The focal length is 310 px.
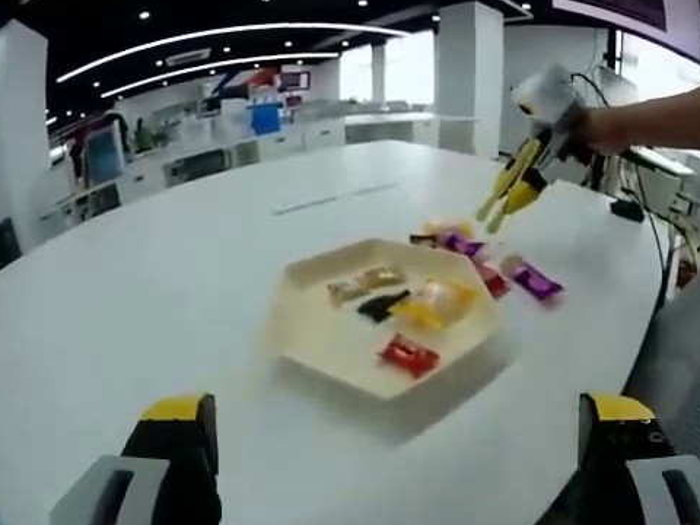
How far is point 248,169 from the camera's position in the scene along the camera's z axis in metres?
1.00

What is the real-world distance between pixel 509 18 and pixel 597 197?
15.653 ft

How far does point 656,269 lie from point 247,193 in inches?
34.25

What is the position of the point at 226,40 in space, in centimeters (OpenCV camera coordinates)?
(-254.2, -418.9, 443.4)

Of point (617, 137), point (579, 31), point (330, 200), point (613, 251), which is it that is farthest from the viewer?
point (579, 31)

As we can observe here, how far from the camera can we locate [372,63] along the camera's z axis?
5.38 m

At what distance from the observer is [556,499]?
0.378ft

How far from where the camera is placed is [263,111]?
2304 mm

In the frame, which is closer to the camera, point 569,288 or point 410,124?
point 569,288

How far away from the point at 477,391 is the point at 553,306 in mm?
147

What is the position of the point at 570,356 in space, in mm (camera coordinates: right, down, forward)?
(193, 85, 213)

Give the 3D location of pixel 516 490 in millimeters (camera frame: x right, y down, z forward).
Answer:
(96, 141, 129)

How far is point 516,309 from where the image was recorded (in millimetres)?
279

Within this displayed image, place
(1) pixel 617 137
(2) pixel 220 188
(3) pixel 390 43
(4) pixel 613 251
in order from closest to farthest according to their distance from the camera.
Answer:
(1) pixel 617 137 < (4) pixel 613 251 < (2) pixel 220 188 < (3) pixel 390 43

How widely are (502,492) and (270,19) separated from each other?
5.99 m

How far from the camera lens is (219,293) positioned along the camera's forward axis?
35.3cm

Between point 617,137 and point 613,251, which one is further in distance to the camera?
point 613,251

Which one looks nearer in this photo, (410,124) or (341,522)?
(341,522)

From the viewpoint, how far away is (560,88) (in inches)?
9.87

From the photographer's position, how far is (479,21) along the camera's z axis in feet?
9.68

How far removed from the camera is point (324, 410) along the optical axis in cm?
20.7

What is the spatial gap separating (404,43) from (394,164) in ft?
18.41

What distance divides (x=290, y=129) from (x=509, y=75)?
12.504 feet
